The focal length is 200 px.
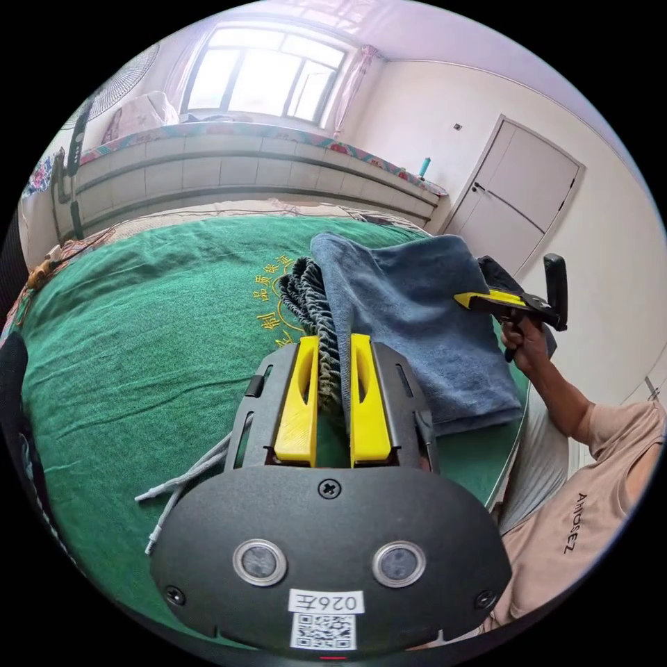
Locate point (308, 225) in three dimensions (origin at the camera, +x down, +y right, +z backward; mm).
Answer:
(-343, -85, -525)

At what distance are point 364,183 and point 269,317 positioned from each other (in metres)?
1.893

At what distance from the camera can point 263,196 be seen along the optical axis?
3.789 feet

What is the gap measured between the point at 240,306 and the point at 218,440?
0.201m

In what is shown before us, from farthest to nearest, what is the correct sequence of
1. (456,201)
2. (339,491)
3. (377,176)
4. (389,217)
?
1. (456,201)
2. (377,176)
3. (389,217)
4. (339,491)

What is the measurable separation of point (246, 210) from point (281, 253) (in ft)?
1.065

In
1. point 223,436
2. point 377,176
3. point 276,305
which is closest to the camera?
point 223,436

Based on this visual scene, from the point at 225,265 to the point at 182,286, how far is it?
10.1cm

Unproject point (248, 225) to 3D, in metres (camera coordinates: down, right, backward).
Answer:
(-0.297, -0.228, -0.427)

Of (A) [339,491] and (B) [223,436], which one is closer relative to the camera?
(A) [339,491]

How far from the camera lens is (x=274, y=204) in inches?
25.12

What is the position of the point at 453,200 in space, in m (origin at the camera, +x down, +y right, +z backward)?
(-1.950, 1.634, -2.025)

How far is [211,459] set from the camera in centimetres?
14.6

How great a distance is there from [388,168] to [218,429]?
224.5cm

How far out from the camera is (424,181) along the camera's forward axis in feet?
5.985

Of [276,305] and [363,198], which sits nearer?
[276,305]

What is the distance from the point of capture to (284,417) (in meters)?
0.074

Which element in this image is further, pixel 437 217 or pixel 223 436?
pixel 437 217

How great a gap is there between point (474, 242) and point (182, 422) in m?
3.136

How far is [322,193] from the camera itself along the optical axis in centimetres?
138.7

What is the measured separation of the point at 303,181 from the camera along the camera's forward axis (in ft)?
3.982

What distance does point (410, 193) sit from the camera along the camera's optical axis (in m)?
1.840

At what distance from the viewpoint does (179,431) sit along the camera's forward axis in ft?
0.499
